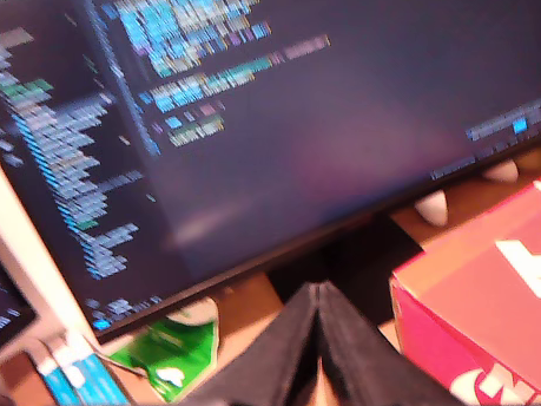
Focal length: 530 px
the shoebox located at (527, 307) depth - 0.416 meters.
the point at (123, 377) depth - 0.618 meters.
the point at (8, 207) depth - 0.507 meters.
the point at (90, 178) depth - 0.453 meters.
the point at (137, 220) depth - 0.478 meters.
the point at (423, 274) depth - 0.471 meters.
